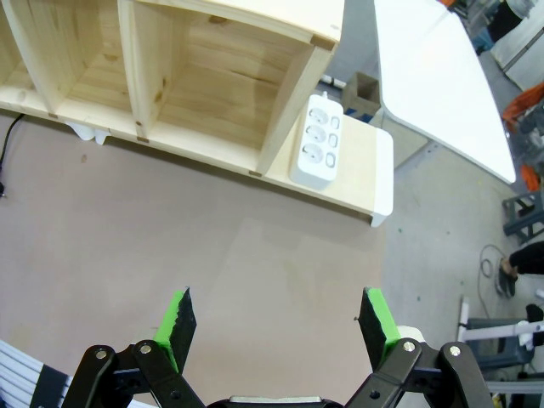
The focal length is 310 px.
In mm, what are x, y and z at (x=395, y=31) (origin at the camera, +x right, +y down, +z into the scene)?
(453, -659, 942)

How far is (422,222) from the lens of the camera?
1809 mm

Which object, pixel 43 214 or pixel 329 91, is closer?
pixel 43 214

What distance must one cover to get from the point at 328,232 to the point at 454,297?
5.337 ft

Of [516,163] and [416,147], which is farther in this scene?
[516,163]

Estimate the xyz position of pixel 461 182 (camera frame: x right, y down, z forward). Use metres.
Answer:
(1.462, -0.219, 2.073)

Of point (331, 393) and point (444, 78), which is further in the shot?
point (444, 78)

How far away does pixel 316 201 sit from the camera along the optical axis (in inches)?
22.50

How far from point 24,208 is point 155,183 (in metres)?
0.254

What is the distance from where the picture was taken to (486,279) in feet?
5.978

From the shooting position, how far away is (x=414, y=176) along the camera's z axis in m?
1.927

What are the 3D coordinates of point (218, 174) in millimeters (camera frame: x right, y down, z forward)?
(-95, -64, 538)

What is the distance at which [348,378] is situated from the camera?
0.469 m

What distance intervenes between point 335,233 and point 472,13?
489.5 cm

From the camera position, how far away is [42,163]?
1.483ft

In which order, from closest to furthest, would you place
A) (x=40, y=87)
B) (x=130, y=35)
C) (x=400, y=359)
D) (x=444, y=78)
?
(x=400, y=359), (x=130, y=35), (x=40, y=87), (x=444, y=78)

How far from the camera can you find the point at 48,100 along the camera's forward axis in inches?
15.24

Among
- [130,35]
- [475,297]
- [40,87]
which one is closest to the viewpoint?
[130,35]

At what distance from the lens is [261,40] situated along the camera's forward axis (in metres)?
0.447

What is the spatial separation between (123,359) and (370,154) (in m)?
0.574

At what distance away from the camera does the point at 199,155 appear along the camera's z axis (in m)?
0.468

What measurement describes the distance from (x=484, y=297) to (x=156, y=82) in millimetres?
2294

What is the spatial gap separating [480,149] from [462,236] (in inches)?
51.10
